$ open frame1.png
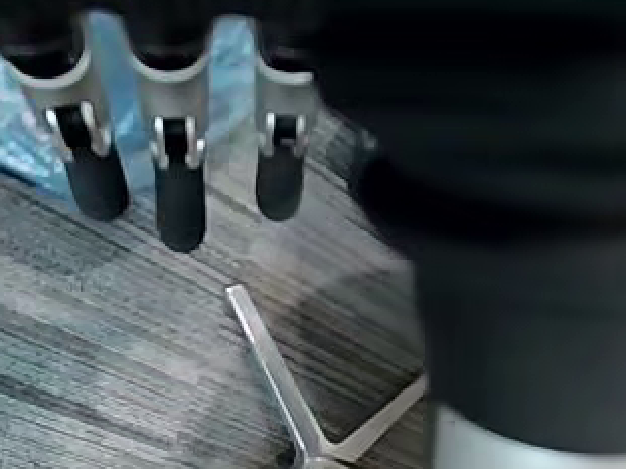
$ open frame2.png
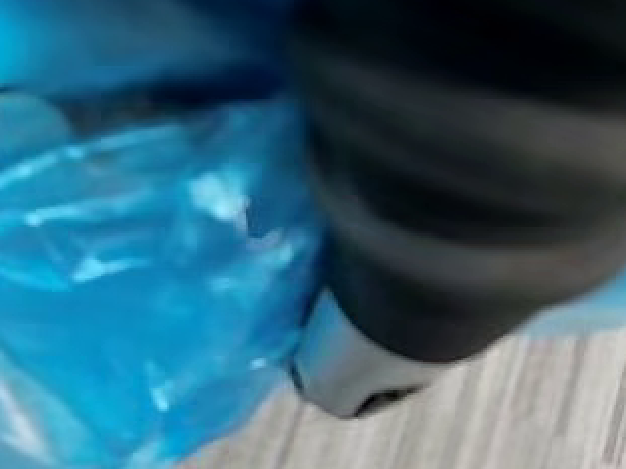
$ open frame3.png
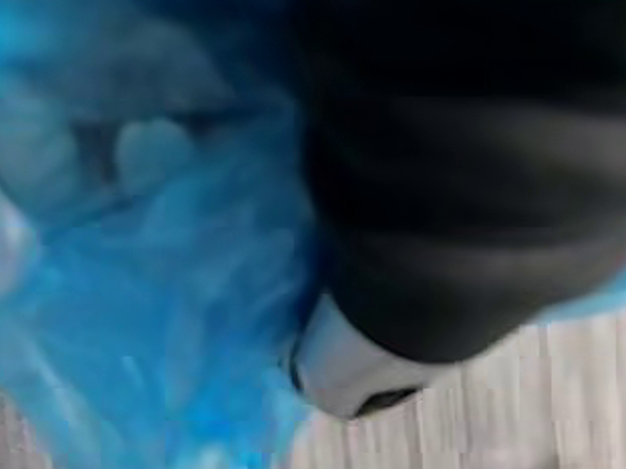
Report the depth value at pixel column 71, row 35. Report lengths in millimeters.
76
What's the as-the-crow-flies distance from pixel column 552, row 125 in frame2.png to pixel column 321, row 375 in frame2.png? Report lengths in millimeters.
45
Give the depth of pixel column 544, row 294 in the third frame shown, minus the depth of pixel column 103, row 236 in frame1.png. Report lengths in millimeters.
-526
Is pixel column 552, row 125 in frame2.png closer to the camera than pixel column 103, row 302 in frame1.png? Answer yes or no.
Yes
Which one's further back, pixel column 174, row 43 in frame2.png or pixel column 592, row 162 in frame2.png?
pixel column 174, row 43 in frame2.png
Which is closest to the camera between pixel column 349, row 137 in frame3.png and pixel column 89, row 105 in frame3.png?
pixel column 349, row 137 in frame3.png
